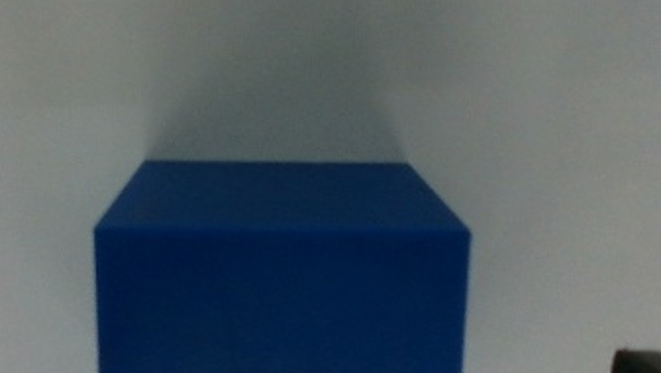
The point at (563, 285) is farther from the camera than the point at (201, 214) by 4.7 centimeters.
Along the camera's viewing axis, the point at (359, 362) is 12.7 centimeters out.
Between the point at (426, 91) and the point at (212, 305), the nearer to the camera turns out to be the point at (212, 305).
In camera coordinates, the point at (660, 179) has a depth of 17.0 centimeters.
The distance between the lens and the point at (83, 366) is 17.6 centimeters.
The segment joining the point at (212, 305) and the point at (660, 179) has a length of 9.2 centimeters.
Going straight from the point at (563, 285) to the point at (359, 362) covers 6.3 centimeters.
